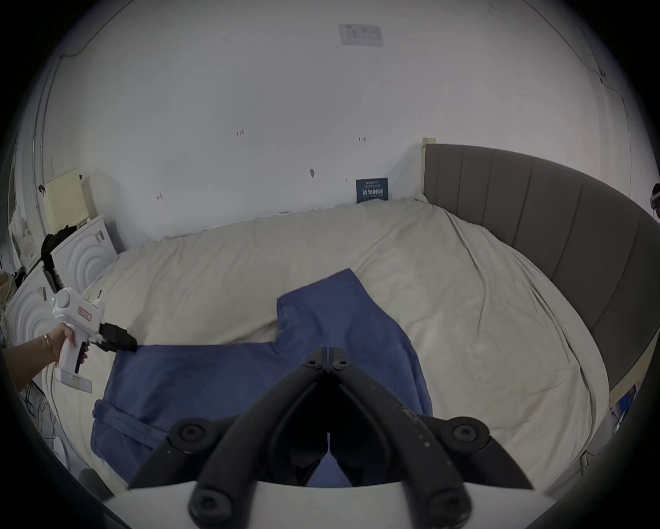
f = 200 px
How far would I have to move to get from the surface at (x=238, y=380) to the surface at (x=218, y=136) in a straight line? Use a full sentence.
A string stretched from the surface at (x=238, y=380) to the surface at (x=218, y=136) would measure 1.088 metres.
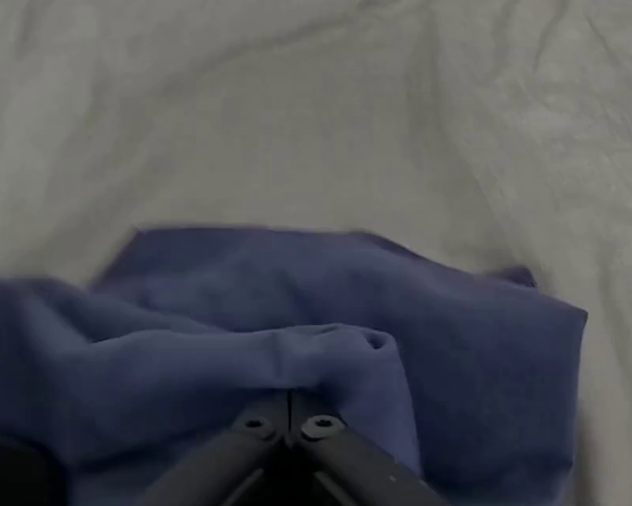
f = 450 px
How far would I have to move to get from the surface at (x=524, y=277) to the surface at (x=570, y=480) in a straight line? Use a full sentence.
A string stretched from the surface at (x=524, y=277) to the surface at (x=570, y=480) would measure 0.074 metres.
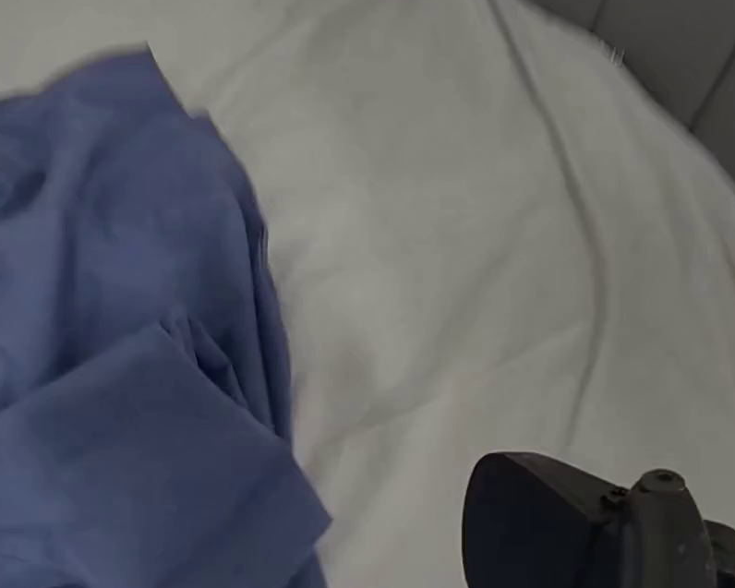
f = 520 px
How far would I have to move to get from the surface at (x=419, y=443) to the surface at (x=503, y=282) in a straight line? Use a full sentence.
A string stretched from the surface at (x=419, y=443) to the surface at (x=503, y=282) would measure 0.113 metres.
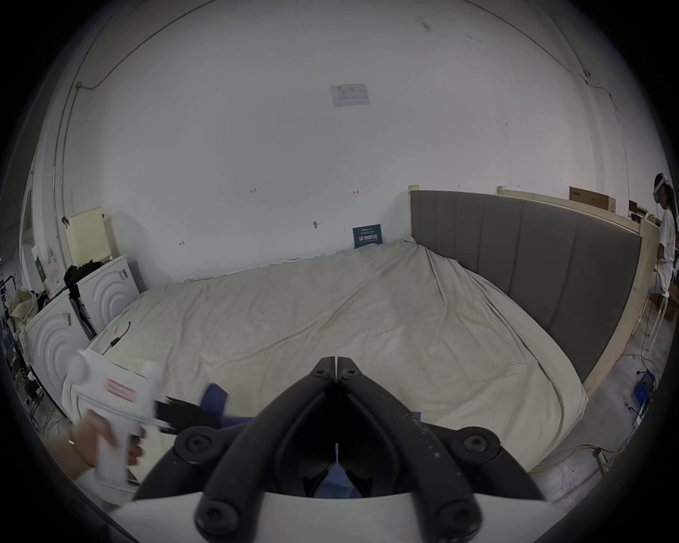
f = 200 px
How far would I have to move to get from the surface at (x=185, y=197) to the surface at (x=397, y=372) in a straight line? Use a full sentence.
A string stretched from the surface at (x=185, y=197) to the surface at (x=397, y=372) would measure 1.504 metres.
